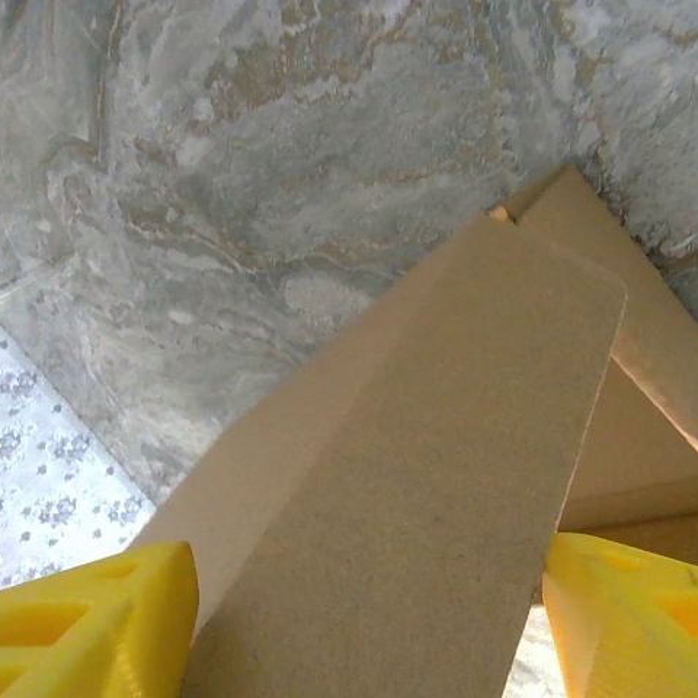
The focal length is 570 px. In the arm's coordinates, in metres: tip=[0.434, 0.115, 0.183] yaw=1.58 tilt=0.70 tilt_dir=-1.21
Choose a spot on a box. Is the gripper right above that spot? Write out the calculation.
Box: pixel (370, 519)
Where the gripper would land: (370, 564)
Offset right in the image ≈ -0.002 m
Offset up in the image ≈ 0.007 m
Image right, in the arm's axes = (cos(yaw), sin(yaw)) = (cos(1.58), sin(1.58)) = (-0.009, 1.000)
Image up, in the arm's axes = (-sin(yaw), cos(yaw)) = (-1.000, -0.009)
Move = offset right * image right + offset up * image up = -0.002 * (-0.009, 1.000) + 0.007 * (-1.000, -0.009) = (-0.007, -0.002) m
Goal = tip + move = (0.434, 0.115) + (-0.007, -0.002) = (0.427, 0.113) m
Length of the move = sqrt((-0.007)^2 + (-0.002)^2) = 0.007 m
Lined up (within 0.02 m)? 0.007 < 0.02, so yes
